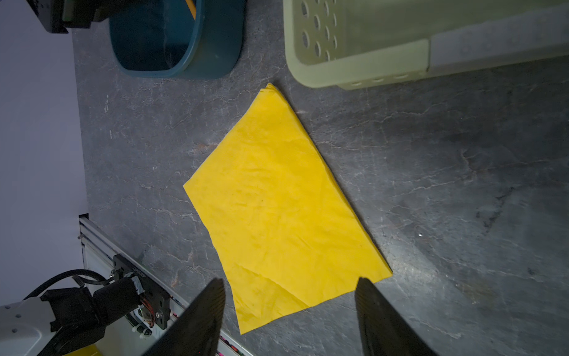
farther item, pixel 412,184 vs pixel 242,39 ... pixel 242,39
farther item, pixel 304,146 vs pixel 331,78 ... pixel 304,146
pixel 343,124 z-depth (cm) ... 18
